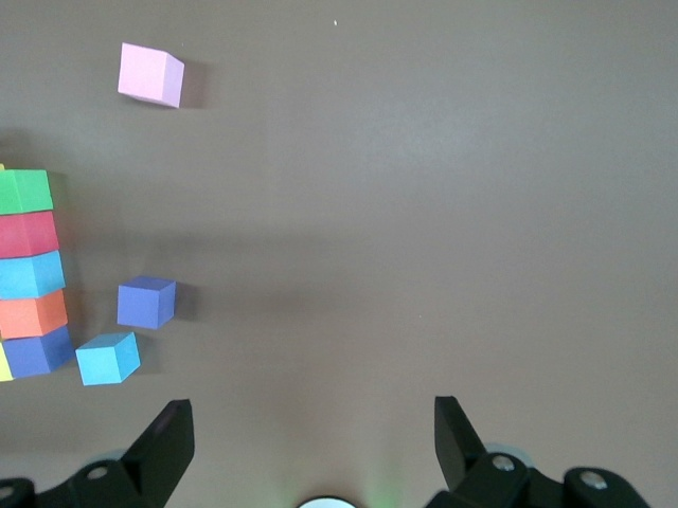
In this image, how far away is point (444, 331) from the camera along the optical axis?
0.657 m

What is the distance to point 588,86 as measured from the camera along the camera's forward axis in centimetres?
58.2

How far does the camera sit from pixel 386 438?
0.696m

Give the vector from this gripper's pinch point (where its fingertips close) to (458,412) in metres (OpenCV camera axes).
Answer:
(0.049, -0.008, -0.030)

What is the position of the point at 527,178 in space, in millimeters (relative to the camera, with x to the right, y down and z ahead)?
(277, -116, 608)

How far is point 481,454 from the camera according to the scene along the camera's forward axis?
0.376 feet

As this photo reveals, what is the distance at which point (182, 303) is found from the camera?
0.658 meters

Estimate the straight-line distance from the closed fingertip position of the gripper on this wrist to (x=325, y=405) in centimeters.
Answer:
55.8

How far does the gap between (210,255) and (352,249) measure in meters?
0.222

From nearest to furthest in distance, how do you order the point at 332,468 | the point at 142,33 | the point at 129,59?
the point at 129,59 → the point at 142,33 → the point at 332,468

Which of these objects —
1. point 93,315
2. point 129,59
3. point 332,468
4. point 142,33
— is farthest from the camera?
point 332,468

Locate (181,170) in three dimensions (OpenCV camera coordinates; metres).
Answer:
(-0.241, -0.129, 0.618)

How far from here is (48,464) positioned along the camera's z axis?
2.366 feet

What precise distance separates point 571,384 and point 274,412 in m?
0.495

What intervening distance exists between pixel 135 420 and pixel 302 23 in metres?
0.694

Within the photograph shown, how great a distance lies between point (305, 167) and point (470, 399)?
0.463m

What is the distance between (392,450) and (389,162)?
18.99 inches

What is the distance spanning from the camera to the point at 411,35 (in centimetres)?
57.5

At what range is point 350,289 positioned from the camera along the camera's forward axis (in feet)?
2.124

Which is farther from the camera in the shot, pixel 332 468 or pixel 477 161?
pixel 332 468

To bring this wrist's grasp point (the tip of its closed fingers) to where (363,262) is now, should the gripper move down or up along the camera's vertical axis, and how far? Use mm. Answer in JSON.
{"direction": "up", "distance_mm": 49}

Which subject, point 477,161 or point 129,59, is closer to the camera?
point 129,59

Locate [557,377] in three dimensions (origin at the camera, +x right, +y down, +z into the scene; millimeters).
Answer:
(355, 200, 668)

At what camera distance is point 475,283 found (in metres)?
0.641

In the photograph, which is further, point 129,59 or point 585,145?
point 585,145

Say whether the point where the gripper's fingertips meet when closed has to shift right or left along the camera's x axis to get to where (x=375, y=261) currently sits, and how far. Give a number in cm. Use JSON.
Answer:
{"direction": "right", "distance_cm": 6.4}

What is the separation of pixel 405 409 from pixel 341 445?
0.127m
